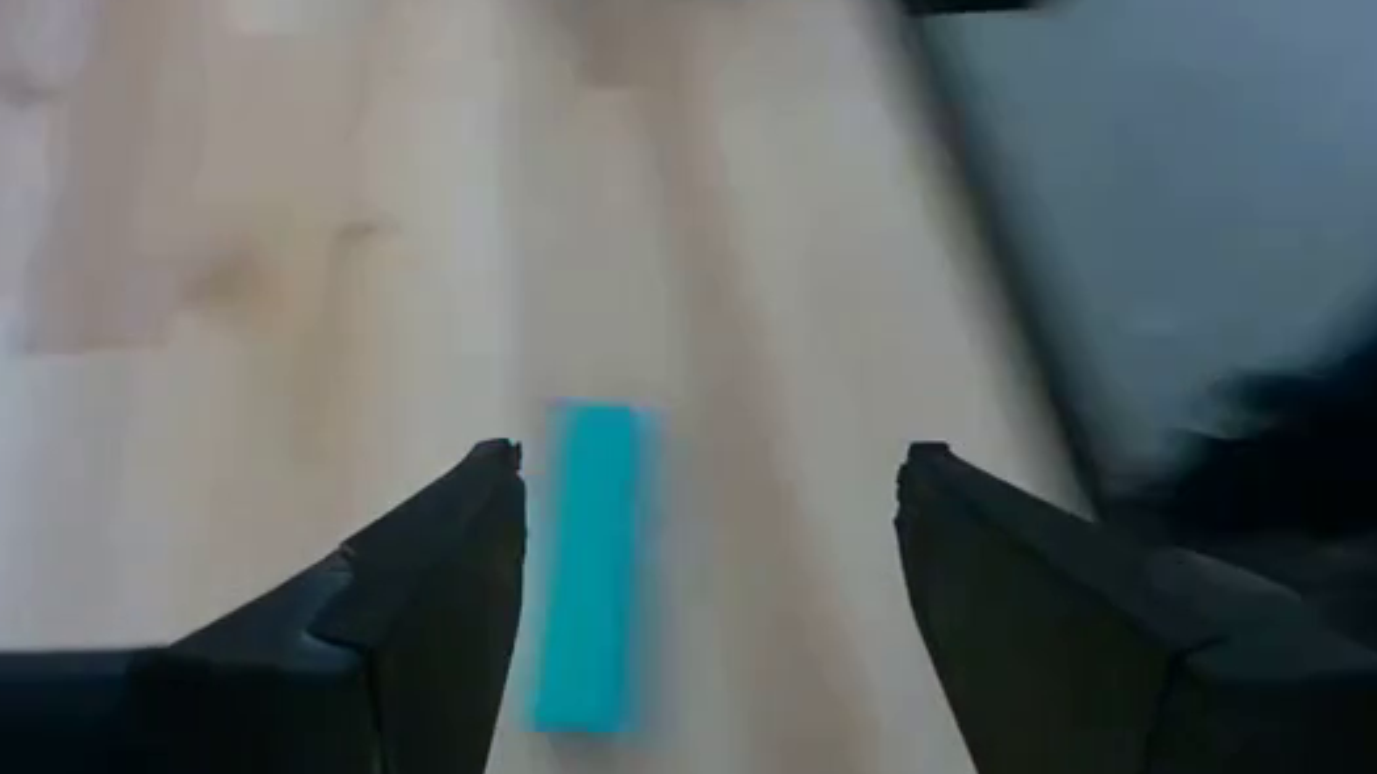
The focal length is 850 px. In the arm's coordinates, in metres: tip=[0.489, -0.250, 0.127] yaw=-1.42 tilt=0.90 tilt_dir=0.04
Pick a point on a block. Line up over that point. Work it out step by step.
Block: at (588, 560)
Going straight down, the gripper lands at: (620, 641)
Error right in the picture ≈ -0.008 m
Error up in the picture ≈ 0.018 m
Picture right, in the arm's axes = (cos(yaw), sin(yaw)) = (cos(-1.42), sin(-1.42)) = (0.150, -0.989)
Picture up, in the arm's axes = (-sin(yaw), cos(yaw)) = (0.989, 0.150)
Move = error right * picture right + error up * picture up = -0.008 * (0.150, -0.989) + 0.018 * (0.989, 0.150) = (0.017, 0.011) m
Goal = tip + move = (0.489, -0.250) + (0.017, 0.011) = (0.506, -0.239) m
Length of the move = sqrt(0.017^2 + 0.011^2) = 0.02025 m
Lined up to begin with (within 0.02 m)? 0.02025 >= 0.02, so no
